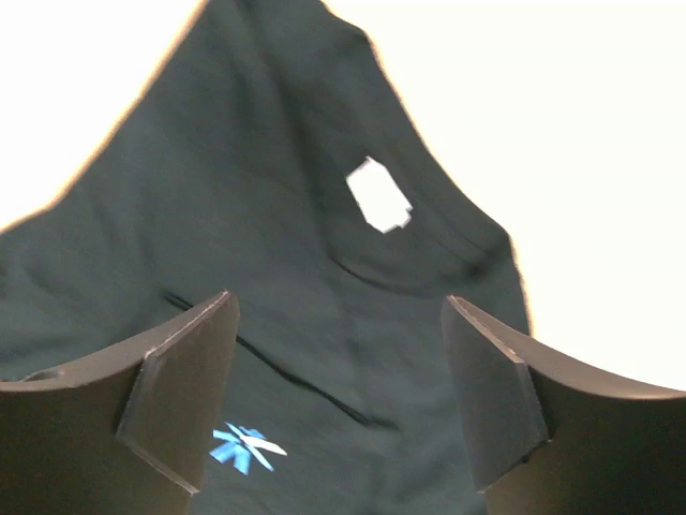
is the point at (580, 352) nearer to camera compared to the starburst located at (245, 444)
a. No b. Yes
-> b
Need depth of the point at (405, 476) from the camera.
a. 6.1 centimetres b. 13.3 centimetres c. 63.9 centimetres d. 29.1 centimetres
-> d
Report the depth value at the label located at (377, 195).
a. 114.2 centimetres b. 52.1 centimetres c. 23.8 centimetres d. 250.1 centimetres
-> c
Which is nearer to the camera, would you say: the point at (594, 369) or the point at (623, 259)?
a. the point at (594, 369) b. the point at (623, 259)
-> a
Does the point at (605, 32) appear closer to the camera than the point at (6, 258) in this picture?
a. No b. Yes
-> b
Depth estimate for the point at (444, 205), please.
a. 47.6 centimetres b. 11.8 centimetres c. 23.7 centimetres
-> c
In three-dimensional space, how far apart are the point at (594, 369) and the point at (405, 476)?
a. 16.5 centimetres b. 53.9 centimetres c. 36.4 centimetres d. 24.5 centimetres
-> d
